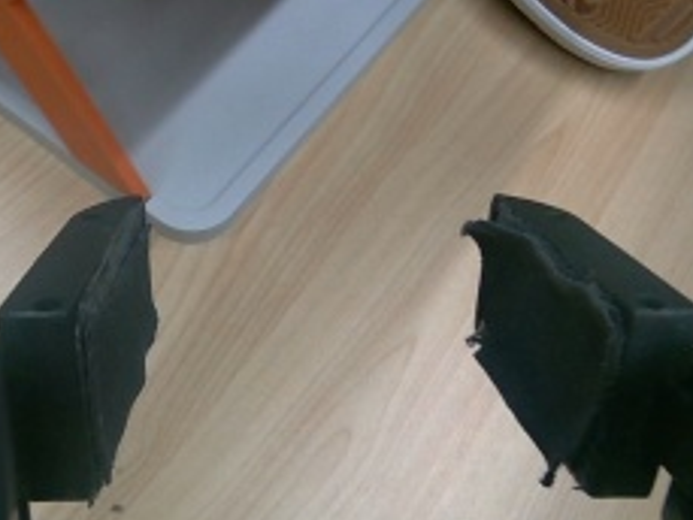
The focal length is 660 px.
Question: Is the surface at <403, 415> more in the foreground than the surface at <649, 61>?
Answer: yes

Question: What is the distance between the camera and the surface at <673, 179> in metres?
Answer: around 0.351 m

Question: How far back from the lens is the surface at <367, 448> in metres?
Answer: around 0.259 m

